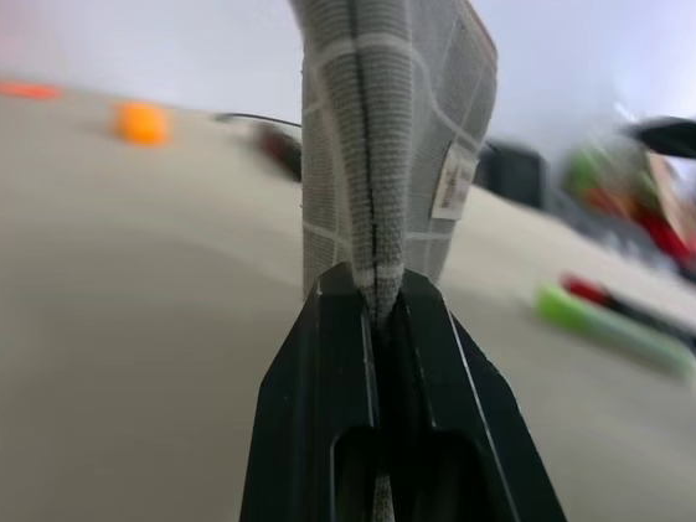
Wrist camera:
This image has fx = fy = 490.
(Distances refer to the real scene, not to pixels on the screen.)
The direct distance between the point at (361, 308) and the point at (444, 377) works out to 1.5 cm.
The camera is separated from the point at (444, 377) by 6.3 cm.
The point at (380, 122) lies at a distance from the point at (395, 31) of about 1.3 cm.
In this photo, of the point at (473, 159) and the point at (361, 308), the one closer to the camera is the point at (361, 308).
